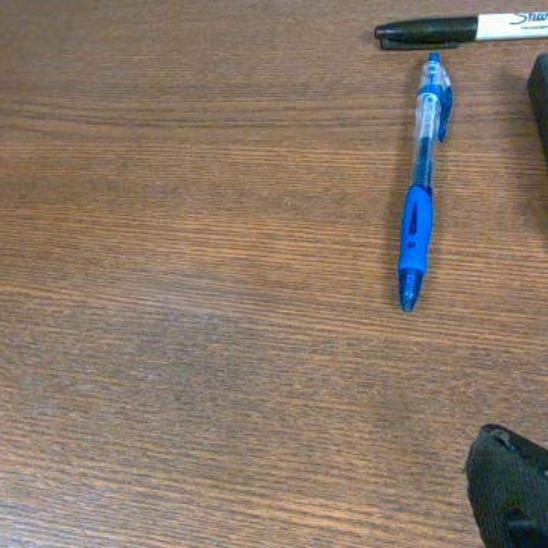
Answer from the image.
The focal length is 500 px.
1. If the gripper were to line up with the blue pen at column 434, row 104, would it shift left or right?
To bring the tool in line with the blue pen at column 434, row 104, nudge it right.
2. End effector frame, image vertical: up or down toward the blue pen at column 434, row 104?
Judging by the wrist camera, the tool tip reaches alignment with the blue pen at column 434, row 104 by moving up.
